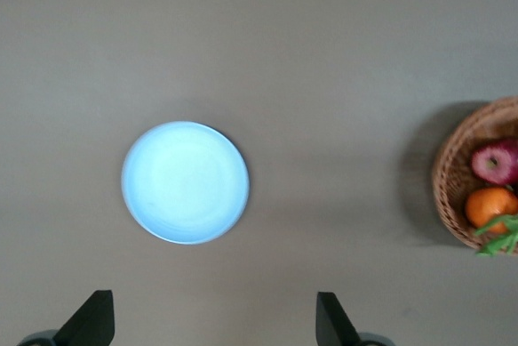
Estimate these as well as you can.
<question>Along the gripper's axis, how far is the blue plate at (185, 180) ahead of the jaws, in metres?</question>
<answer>approximately 0.409 m</answer>
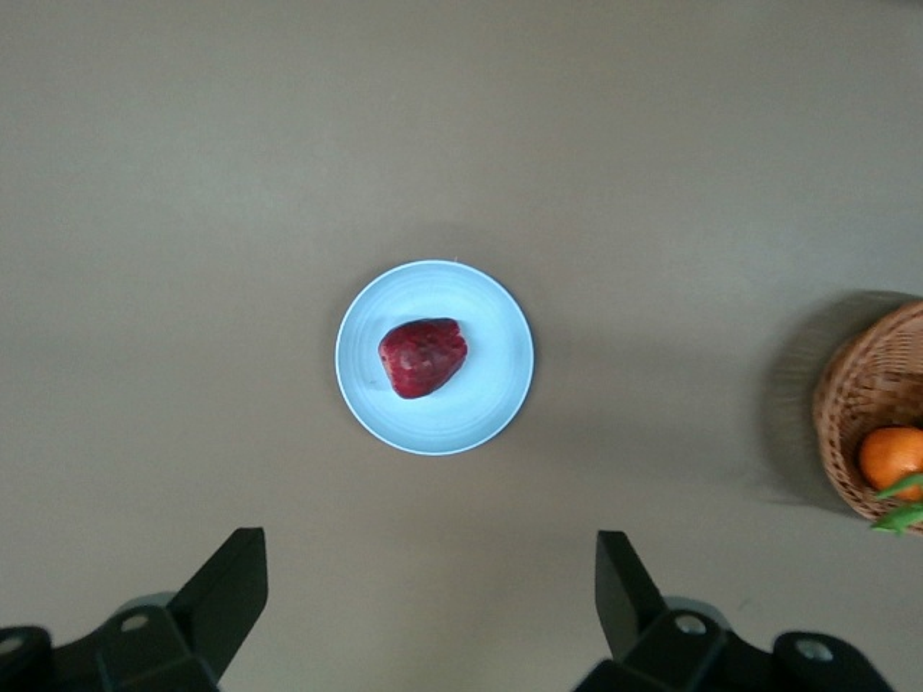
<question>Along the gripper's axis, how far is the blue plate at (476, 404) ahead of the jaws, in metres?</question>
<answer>approximately 0.421 m</answer>
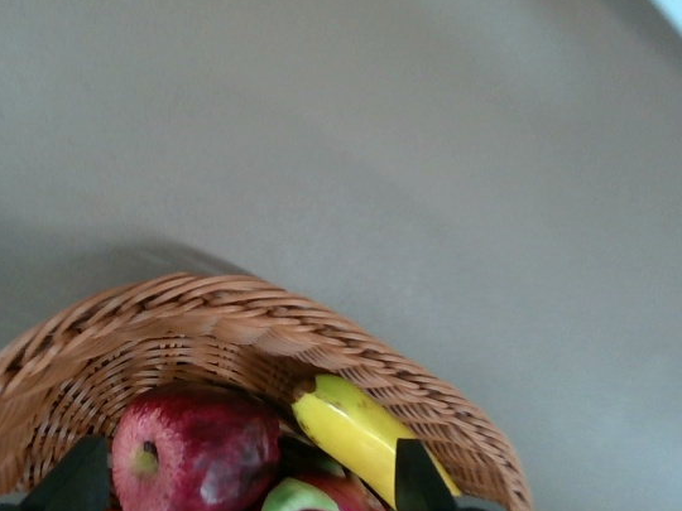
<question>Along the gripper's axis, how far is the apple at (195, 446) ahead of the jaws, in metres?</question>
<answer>approximately 0.047 m</answer>
